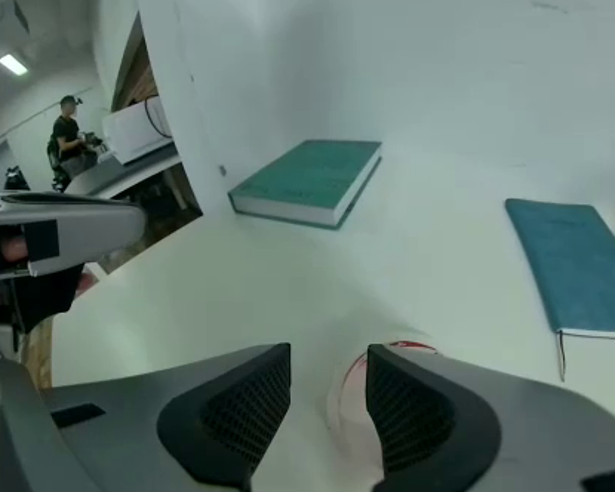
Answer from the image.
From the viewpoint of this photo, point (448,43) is 0.198 meters away.
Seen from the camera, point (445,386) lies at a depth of 0.058 meters.
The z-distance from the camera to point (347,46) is 0.298 meters.
